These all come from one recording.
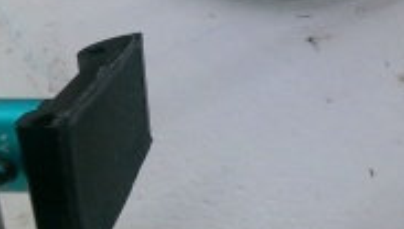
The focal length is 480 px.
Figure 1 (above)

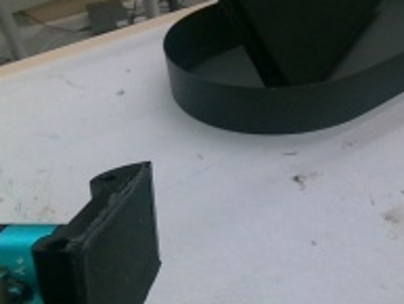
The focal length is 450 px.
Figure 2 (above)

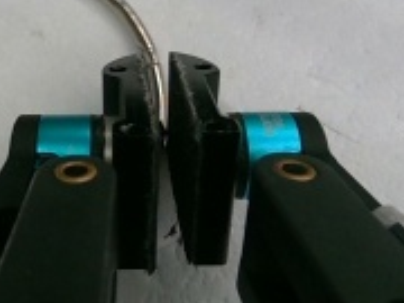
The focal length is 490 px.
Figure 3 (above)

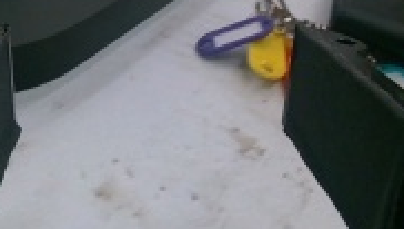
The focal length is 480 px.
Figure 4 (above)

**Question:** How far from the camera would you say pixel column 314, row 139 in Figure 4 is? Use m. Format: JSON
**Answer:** {"value_m": 0.105}

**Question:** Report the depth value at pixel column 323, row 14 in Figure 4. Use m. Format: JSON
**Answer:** {"value_m": 0.357}

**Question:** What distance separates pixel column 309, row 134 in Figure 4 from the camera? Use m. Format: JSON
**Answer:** {"value_m": 0.107}

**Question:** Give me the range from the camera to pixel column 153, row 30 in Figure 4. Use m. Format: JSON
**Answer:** {"value_m": 0.306}

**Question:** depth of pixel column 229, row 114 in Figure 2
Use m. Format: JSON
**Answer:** {"value_m": 0.258}

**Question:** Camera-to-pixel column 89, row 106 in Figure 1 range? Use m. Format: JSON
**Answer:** {"value_m": 0.077}

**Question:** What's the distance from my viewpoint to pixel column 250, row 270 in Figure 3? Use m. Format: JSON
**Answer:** {"value_m": 0.080}

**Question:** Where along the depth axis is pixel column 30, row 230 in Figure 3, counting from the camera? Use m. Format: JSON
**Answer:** {"value_m": 0.058}

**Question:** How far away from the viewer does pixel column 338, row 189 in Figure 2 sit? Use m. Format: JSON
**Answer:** {"value_m": 0.211}

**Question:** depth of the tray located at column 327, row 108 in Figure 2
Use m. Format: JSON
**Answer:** {"value_m": 0.247}

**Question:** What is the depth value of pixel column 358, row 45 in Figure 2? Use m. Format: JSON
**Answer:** {"value_m": 0.339}

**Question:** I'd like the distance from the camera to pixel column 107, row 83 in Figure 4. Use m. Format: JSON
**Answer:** {"value_m": 0.260}

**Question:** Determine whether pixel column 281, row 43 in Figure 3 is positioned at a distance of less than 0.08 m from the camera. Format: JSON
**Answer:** {"value": false}

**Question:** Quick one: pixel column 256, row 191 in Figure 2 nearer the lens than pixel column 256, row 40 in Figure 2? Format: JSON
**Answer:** {"value": true}

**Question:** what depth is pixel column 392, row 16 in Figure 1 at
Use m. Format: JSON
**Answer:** {"value_m": 0.239}

